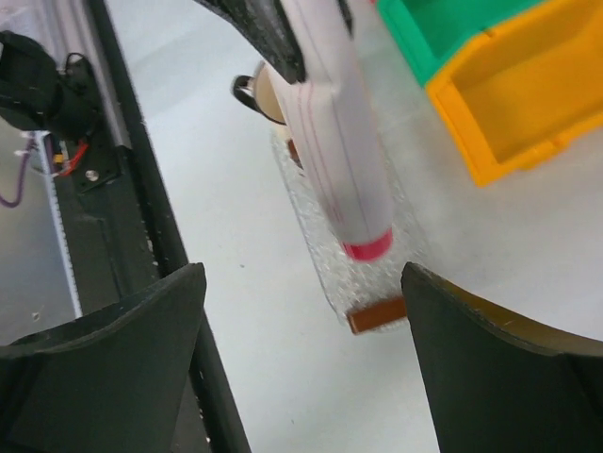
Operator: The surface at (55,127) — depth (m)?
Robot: ~0.464 meters
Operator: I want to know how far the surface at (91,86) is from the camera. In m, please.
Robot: ~0.521 meters
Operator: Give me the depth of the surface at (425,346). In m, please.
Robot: ~0.123 meters
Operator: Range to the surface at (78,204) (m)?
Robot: ~0.499 meters
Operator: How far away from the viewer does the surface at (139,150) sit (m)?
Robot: ~0.500 meters
